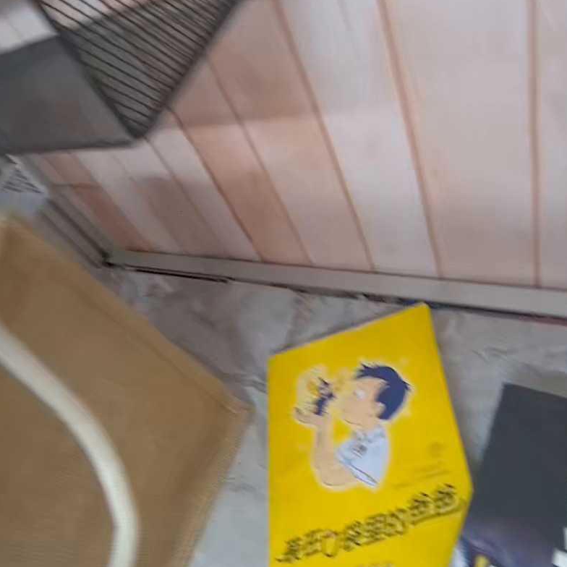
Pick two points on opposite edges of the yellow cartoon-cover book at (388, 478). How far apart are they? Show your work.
True size ≈ 14.6 cm
Endpoints: (269, 480), (469, 478)
Apparent size = √((469 - 269)² + (480 - 478)²) = 200 px
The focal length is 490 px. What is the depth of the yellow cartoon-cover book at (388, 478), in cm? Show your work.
Depth = focal length · true size / apparent size = 490 · 14.6 / 200 = 35.8 cm
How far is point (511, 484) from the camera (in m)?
0.296
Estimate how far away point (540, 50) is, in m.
0.264
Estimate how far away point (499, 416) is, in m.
0.314
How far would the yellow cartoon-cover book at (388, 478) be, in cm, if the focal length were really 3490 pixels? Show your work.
Depth = focal length · true size / apparent size = 3490 · 14.6 / 200 = 254.8 cm
